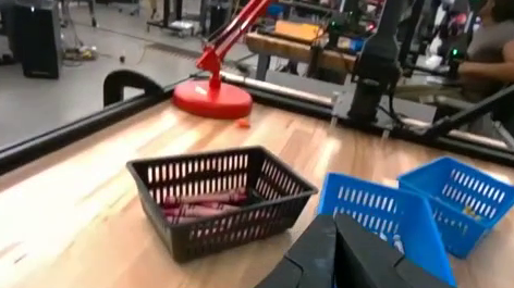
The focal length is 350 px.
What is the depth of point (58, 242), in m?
0.298
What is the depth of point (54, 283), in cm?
26.3
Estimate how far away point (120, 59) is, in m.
4.104
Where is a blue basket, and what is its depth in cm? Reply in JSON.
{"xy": [391, 211], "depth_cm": 39.6}
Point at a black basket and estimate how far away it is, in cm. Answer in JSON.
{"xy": [205, 173], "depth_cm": 38.7}
